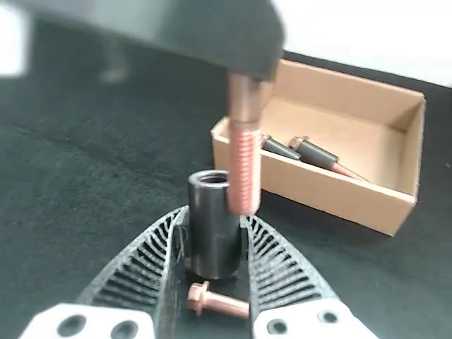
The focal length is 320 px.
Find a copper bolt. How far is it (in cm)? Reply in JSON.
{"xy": [200, 299], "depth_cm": 19.7}
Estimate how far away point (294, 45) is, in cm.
45.8
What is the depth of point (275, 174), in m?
0.257
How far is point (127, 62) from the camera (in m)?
0.473
